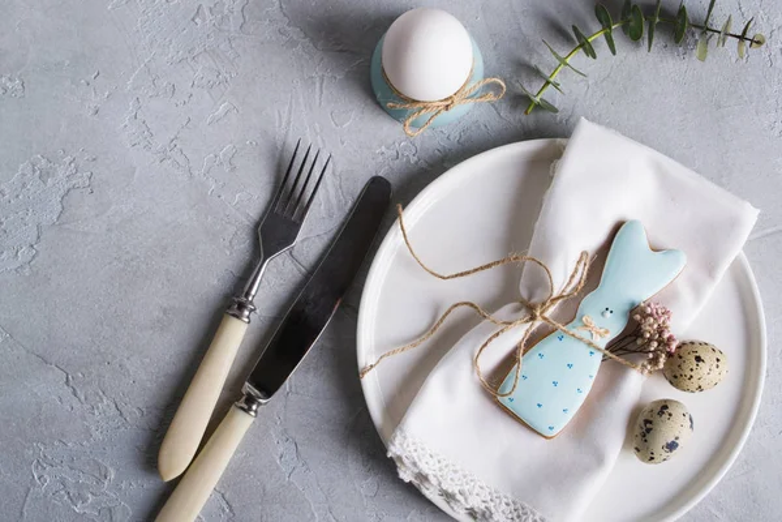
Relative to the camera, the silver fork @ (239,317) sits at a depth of 0.582 metres.
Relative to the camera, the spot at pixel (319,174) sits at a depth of 0.598 metres.
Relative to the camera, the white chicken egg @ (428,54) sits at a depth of 0.533 metres.
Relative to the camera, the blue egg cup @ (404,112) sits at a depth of 0.584 metres.
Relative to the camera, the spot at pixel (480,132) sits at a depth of 0.601 metres.
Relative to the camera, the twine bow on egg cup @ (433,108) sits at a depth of 0.565 metres.
